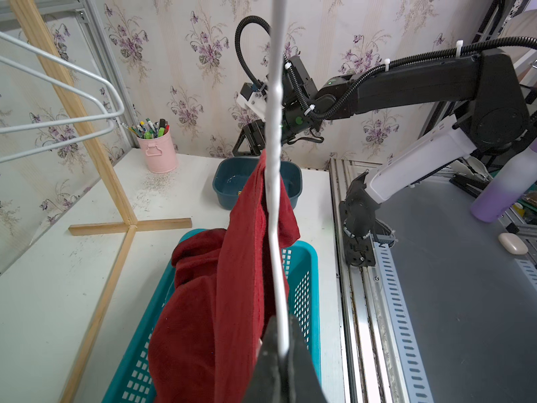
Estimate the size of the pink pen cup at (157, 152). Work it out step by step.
Physical size ≈ 10.6 cm
Endpoints: (154, 138), (163, 173)
Size in pixels = √((163 - 154)² + (173 - 138)²) = 36 px
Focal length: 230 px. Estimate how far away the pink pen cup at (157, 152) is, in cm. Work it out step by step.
Distance = focal length × physical size / size in pixels = 230 × 10.6 / 36 = 67.7 cm
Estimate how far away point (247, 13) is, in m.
0.596
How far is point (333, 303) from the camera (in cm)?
47.9
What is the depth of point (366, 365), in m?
0.403
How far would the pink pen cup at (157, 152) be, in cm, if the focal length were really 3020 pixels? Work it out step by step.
Distance = focal length × physical size / size in pixels = 3020 × 10.6 / 36 = 889.2 cm
